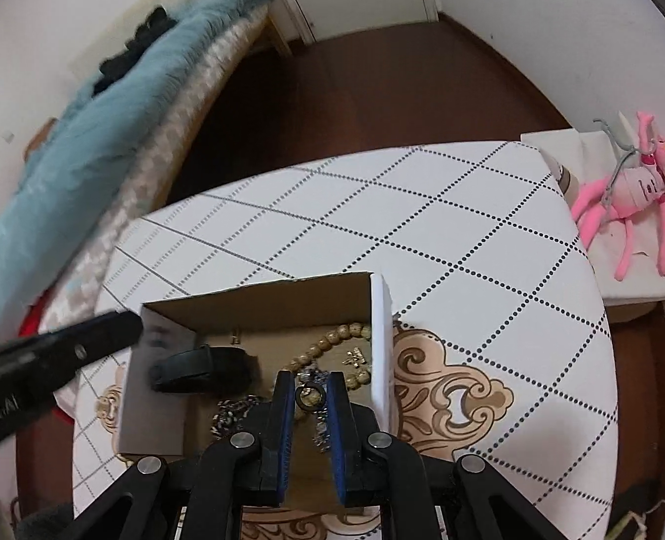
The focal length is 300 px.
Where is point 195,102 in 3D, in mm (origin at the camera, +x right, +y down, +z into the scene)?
(-338, -442, 640)

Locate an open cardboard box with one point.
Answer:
(381,314)

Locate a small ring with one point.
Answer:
(311, 396)

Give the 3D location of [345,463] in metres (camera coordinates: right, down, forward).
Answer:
(0.004, 0.050, 0.067)

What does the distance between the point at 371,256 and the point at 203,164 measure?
1231mm

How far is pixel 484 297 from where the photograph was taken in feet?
0.650

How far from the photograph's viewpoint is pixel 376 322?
0.139 metres

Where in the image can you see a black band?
(203, 368)

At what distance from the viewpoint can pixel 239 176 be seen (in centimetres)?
108.2

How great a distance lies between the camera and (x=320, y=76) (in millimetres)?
1326

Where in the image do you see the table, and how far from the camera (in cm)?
(485, 225), 22.3 cm

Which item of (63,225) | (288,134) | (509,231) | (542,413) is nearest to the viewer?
(542,413)

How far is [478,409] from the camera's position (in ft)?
0.540

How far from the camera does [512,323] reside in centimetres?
18.3

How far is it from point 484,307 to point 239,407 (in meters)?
0.194

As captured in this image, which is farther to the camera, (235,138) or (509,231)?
(235,138)

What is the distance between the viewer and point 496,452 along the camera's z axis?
0.482 feet

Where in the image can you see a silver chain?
(233, 413)

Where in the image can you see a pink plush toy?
(633,186)

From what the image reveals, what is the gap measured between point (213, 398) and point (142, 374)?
0.063 meters

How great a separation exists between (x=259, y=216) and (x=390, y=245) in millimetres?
138

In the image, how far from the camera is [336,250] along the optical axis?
0.252 metres

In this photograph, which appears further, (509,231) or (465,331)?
(509,231)
